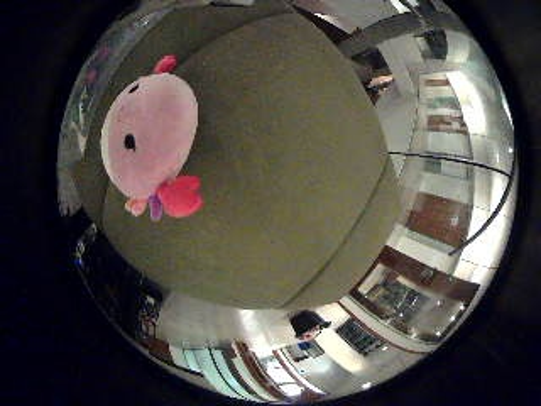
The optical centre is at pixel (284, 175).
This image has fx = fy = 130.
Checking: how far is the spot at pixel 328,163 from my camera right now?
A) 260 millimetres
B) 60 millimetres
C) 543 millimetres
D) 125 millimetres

A

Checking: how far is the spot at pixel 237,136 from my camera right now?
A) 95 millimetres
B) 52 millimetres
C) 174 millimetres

C

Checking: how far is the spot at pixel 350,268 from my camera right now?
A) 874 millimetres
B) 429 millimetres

B

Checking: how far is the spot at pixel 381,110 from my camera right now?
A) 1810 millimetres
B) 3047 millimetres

B

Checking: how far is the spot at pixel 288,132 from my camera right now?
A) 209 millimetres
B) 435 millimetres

A

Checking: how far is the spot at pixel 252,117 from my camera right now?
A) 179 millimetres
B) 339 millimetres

A

